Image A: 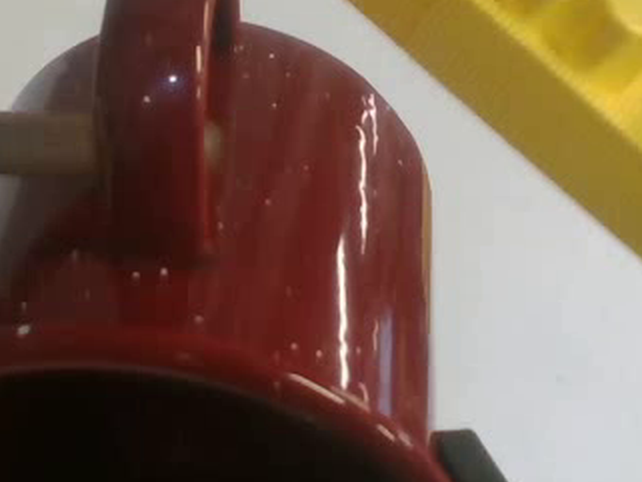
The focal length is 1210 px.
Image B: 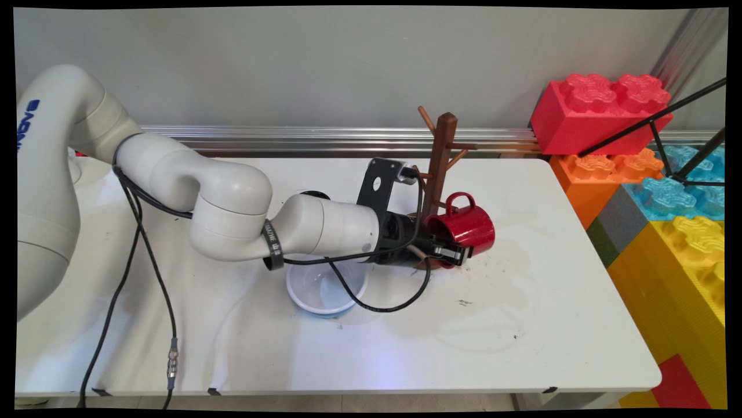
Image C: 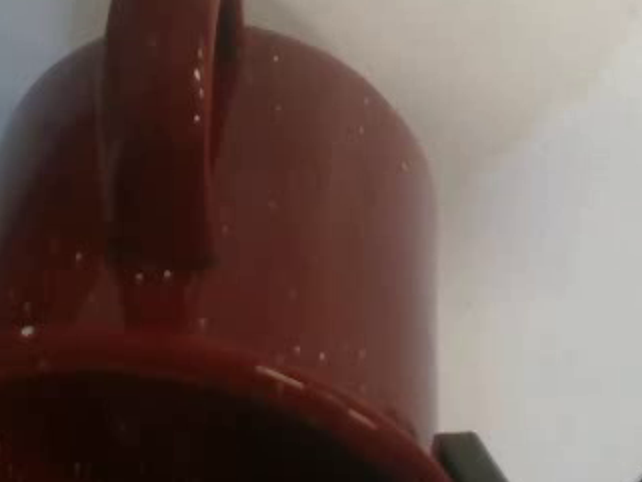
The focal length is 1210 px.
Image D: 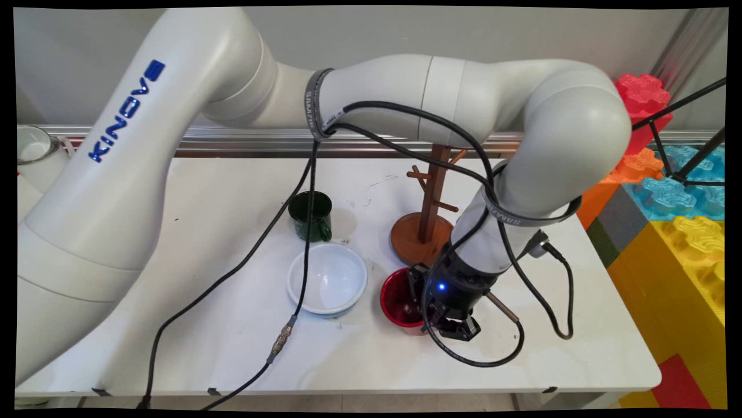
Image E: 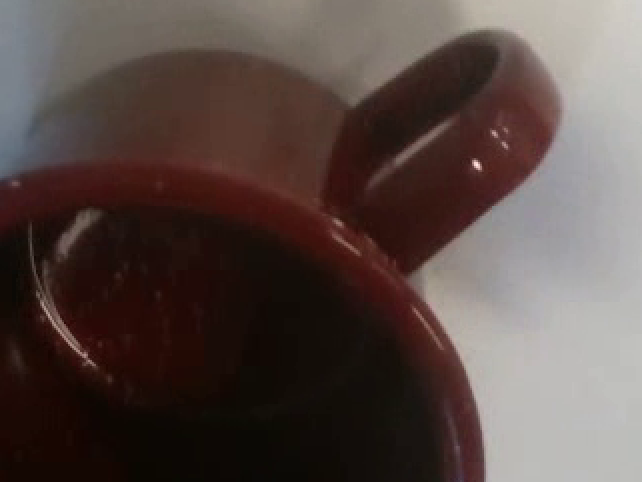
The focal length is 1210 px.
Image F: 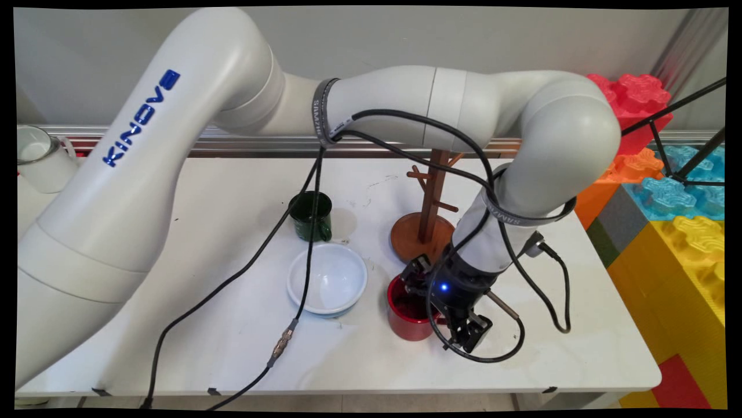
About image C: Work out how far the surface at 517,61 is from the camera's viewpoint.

263 mm, roughly.

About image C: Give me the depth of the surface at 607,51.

Depth: 262 mm.

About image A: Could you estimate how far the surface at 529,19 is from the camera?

Close to 829 mm.

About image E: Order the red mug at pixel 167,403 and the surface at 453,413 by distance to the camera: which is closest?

The surface at 453,413, by the look of it.

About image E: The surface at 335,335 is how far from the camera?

254 mm from the camera.

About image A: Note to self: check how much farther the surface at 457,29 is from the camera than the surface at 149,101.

Approximately 694 mm.

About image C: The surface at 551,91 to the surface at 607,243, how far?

They're about 38 mm apart.

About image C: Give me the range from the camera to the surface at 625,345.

It's about 288 mm away.

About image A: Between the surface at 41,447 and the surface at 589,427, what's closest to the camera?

The surface at 41,447, by the look of it.

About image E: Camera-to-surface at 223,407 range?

Around 261 mm.

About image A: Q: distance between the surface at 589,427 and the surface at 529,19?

Best guess: 429 mm.

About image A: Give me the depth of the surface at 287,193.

The depth is 162 mm.

